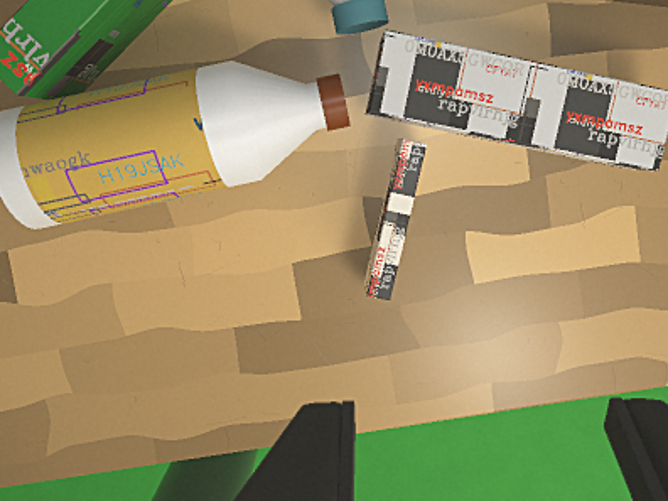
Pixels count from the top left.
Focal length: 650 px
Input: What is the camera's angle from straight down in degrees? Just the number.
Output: 10
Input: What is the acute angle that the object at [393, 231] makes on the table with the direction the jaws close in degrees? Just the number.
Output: 76
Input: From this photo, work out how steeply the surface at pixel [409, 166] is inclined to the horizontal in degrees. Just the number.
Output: 0
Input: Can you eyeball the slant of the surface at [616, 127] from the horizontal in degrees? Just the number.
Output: 0
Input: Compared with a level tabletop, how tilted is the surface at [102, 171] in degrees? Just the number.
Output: 19
